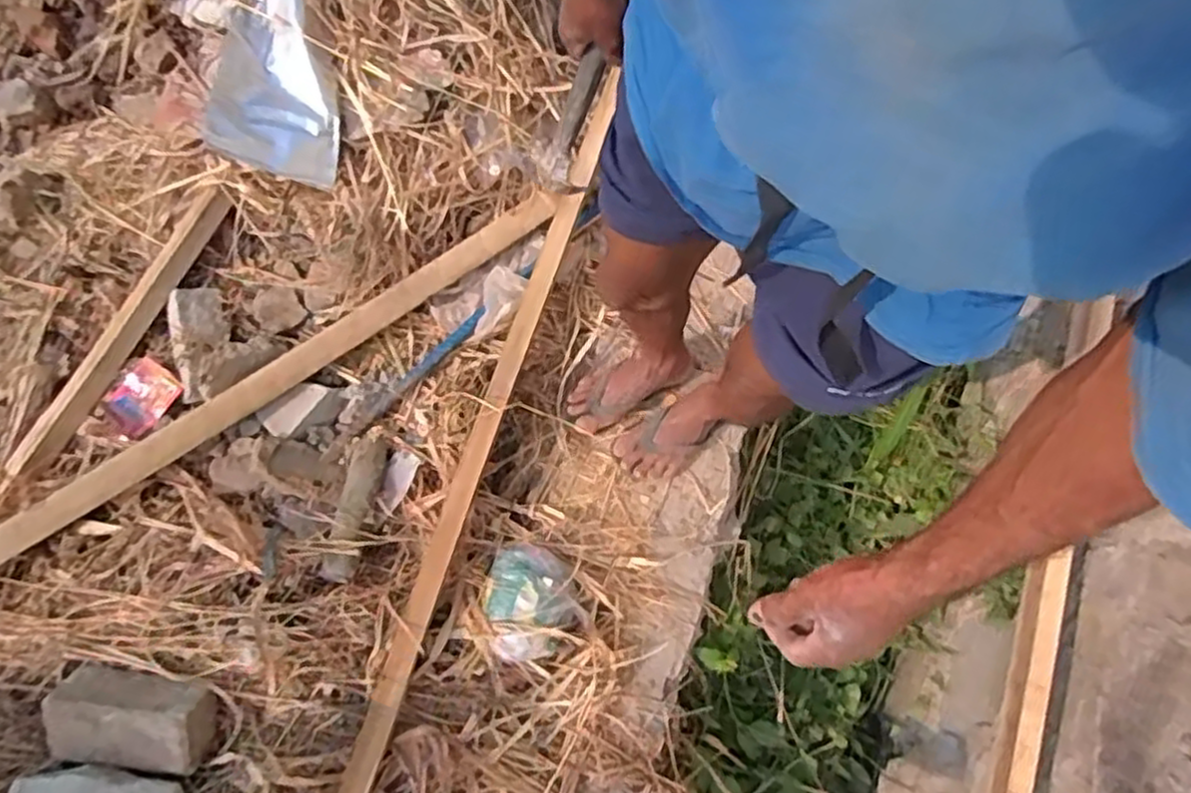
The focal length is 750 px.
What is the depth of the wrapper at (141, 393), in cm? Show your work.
Opposite edges: (169, 370), (116, 436)
Physical size ≈ 14.5 cm
Size in pixels = √((169 − 116)² + (436 − 370)²) = 85 px
Depth = focal length × physical size ÷ size in pixels = 750 × 14.5 ÷ 85 = 127.9 cm
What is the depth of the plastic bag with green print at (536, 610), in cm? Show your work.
Opposite edges: (527, 543), (527, 661)
Physical size ≈ 18.6 cm
Size in pixels = 661 − 543 = 118 px
Depth = focal length × physical size ÷ size in pixels = 750 × 18.6 ÷ 118 = 118.2 cm
